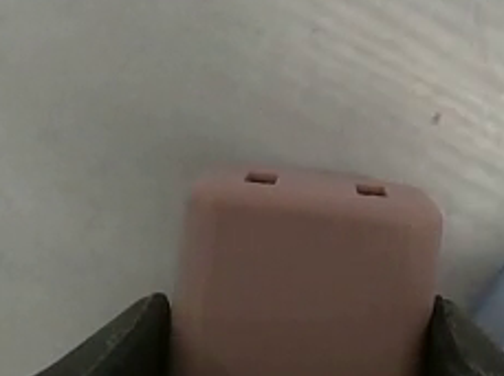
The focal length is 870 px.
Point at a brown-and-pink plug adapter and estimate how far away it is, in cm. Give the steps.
Pixel: (304, 289)
Opposite edges: (172, 331), (419, 362)
Size in the image = sqrt((419 - 172)^2 + (362 - 331)^2) = 249 px
Real size ≈ 3.8 cm
Distance from the camera = focal length * real size / size in the image = 870 * 3.8 / 249 = 13.3 cm
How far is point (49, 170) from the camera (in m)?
0.172
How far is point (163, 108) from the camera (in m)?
0.171
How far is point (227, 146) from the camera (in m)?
0.171
